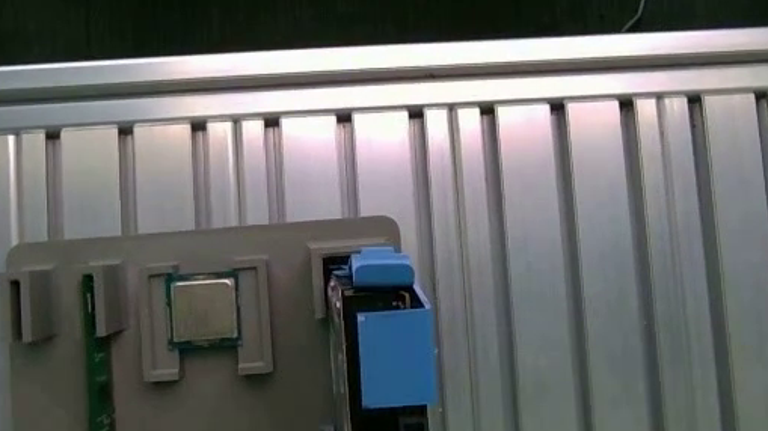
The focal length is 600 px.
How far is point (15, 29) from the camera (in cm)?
111.6
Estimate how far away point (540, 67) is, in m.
0.334
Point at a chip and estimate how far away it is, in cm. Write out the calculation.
Location: (204, 311)
Edges: (202, 276), (205, 344)
Span in the image = √((205 - 202)² + (344 - 276)²) = 68 px
Actual span ≈ 3.4 cm
Distance from the camera = focal length · actual span / span in the image = 600 · 3.4 / 68 = 30.0 cm
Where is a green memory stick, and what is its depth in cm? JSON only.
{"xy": [95, 412], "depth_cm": 28.3}
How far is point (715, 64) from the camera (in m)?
0.340
